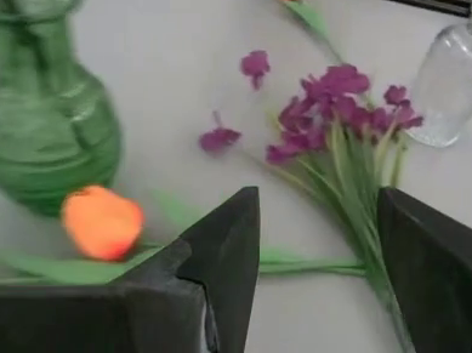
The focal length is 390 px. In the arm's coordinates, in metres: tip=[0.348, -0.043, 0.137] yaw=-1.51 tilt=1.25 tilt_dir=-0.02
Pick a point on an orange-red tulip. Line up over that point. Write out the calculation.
Orange-red tulip: at (102, 215)
Where the gripper would land: below the image
Offset right in the image ≈ -0.087 m
Offset up in the image ≈ 0.067 m
Image right, in the arm's axes = (cos(yaw), sin(yaw)) = (cos(-1.51), sin(-1.51)) = (0.061, -0.998)
Image up, in the arm's axes = (-sin(yaw), cos(yaw)) = (0.998, 0.061)
Move = offset right × image right + offset up × image up = -0.087 × (0.061, -0.998) + 0.067 × (0.998, 0.061) = (0.062, 0.091) m
Goal = tip + move = (0.348, -0.043) + (0.062, 0.091) = (0.410, 0.048) m
Distance to move = √(0.062² + 0.091²) = 0.110 m
Lined up already (within 0.02 m)? 0.110 ≥ 0.02, so no
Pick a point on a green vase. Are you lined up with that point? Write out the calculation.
Green vase: at (49, 127)
Where the gripper would land: below the image
Offset right in the image ≈ -0.116 m
Offset up in the image ≈ 0.083 m
Image right, in the arm's axes = (cos(yaw), sin(yaw)) = (cos(-1.51), sin(-1.51)) = (0.061, -0.998)
Image up, in the arm's axes = (-sin(yaw), cos(yaw)) = (0.998, 0.061)
Move = offset right × image right + offset up × image up = -0.116 × (0.061, -0.998) + 0.083 × (0.998, 0.061) = (0.076, 0.121) m
Goal = tip + move = (0.348, -0.043) + (0.076, 0.121) = (0.424, 0.078) m
Distance to move = √(0.076² + 0.121²) = 0.143 m
Lined up (within 0.02 m)? 0.143 ≥ 0.02, so no
